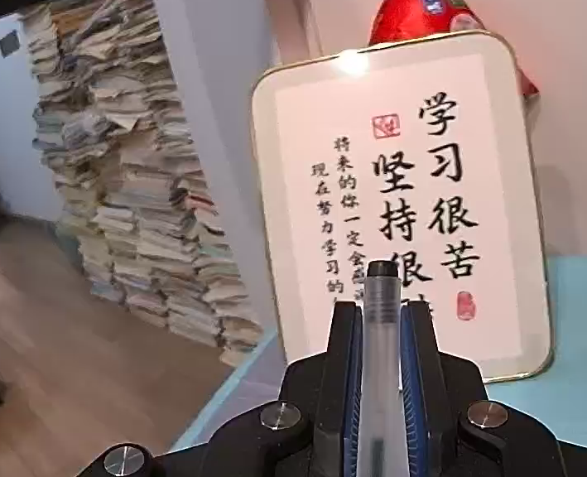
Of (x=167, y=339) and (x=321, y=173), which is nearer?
(x=321, y=173)

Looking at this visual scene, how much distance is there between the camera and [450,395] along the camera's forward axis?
8.6 cm

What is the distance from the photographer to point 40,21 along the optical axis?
1172mm

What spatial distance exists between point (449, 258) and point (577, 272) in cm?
16.0

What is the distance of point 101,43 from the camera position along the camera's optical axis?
40.26 inches

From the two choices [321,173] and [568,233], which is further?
[568,233]

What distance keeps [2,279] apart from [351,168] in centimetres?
234.8

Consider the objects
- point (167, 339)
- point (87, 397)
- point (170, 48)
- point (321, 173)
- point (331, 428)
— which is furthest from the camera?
point (167, 339)

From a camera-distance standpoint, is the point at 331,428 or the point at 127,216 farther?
the point at 127,216

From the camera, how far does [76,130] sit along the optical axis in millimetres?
1267

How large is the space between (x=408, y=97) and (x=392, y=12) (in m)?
0.23

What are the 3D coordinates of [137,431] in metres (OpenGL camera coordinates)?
(-0.382, -0.460, -1.124)

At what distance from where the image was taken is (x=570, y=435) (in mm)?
266

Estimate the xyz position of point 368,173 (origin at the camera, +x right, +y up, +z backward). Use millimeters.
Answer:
(50, 44, -342)

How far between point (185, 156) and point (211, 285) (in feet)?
1.07

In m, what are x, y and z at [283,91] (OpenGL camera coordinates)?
(-0.009, 0.105, -0.357)

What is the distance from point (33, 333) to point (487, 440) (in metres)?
1.88

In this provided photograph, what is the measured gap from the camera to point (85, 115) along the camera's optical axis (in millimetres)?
1206

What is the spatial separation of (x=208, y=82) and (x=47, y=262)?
1.80 m

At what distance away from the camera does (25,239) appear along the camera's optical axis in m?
2.56

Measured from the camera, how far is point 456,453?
0.245 ft

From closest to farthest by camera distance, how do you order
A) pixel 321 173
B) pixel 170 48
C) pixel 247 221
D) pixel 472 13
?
pixel 321 173
pixel 472 13
pixel 170 48
pixel 247 221

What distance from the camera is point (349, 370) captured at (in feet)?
0.31
